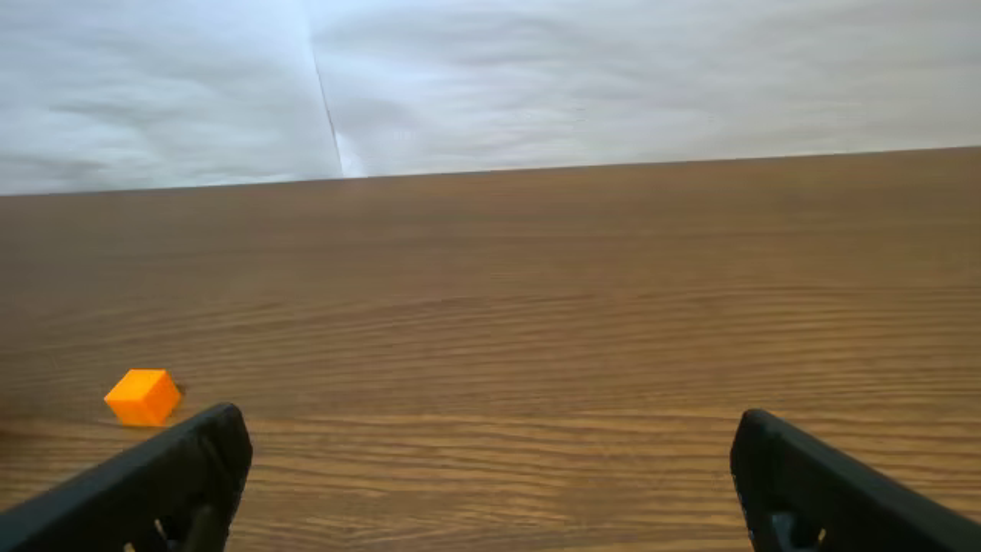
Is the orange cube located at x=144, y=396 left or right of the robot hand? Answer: left
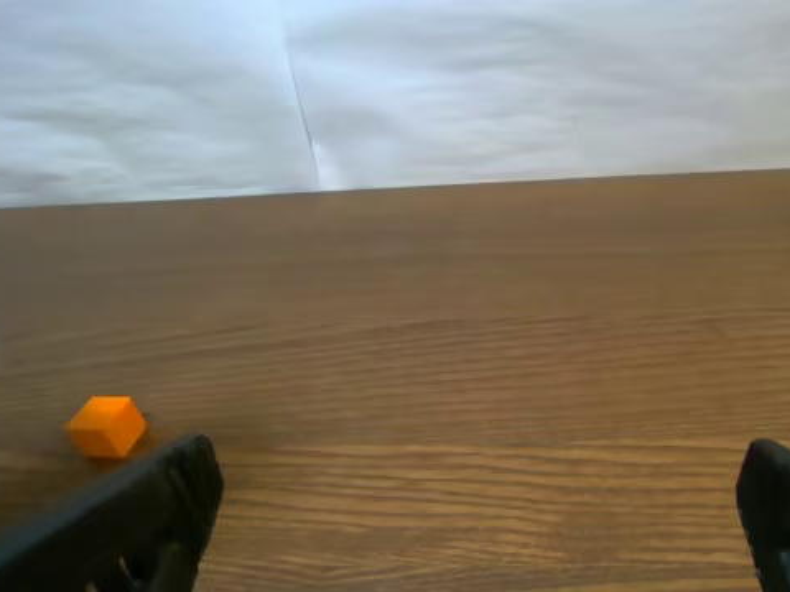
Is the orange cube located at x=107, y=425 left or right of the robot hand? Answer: left
